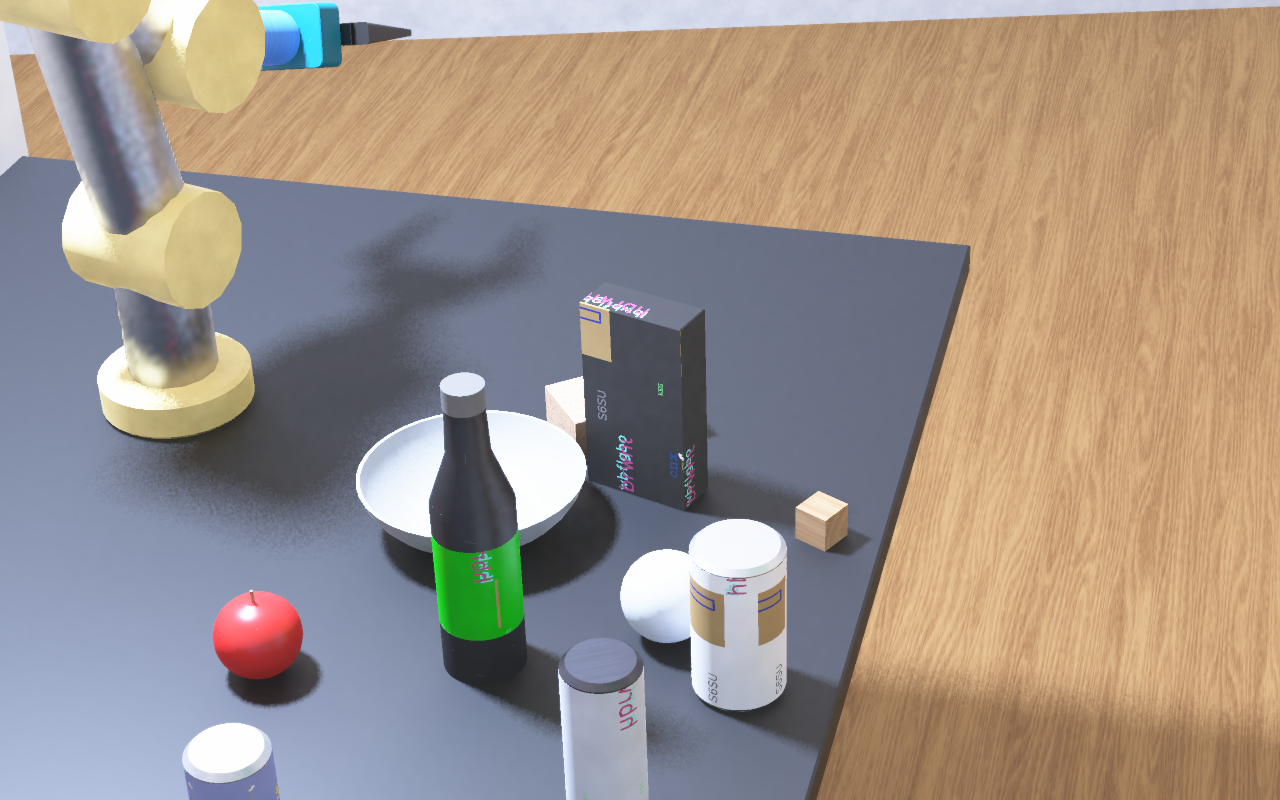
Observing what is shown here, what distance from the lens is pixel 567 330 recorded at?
2.030m

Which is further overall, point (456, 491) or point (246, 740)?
point (456, 491)

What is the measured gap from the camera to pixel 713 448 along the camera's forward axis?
6.110 ft

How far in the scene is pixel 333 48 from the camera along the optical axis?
6.357 ft

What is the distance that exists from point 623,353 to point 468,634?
10.67 inches

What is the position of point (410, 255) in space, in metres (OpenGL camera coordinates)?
(-0.216, 0.136, -2.158)

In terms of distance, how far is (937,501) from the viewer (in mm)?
3030

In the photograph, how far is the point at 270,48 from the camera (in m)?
1.891

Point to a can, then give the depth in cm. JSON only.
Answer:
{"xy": [738, 614], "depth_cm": 153.1}

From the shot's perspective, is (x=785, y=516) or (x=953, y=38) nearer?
(x=785, y=516)

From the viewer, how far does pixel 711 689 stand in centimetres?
157.4

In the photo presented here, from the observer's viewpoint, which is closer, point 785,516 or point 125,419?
point 785,516

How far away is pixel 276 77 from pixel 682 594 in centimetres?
284.2

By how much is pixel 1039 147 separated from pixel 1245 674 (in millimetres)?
1424

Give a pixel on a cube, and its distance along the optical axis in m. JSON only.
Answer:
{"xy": [821, 521], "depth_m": 1.725}

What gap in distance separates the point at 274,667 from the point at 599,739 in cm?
29.7

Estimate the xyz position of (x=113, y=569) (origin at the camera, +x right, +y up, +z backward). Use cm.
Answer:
(-40.1, -12.9, -174.6)

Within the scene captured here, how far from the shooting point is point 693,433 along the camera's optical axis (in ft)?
5.791

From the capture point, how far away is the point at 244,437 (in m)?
1.898
